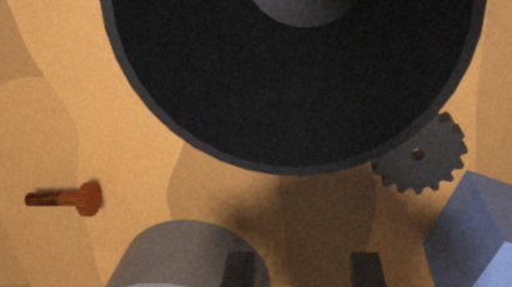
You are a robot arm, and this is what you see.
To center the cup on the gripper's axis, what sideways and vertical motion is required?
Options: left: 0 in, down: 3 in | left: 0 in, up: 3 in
left: 0 in, up: 3 in

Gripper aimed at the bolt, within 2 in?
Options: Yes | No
No

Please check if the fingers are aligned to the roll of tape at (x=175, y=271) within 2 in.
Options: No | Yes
No

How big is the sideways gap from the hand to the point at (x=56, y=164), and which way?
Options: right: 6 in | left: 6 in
left: 6 in

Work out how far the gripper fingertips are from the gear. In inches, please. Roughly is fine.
4 in

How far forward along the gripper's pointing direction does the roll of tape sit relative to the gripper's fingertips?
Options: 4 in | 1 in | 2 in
2 in

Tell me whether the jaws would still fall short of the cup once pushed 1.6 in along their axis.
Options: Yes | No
Yes

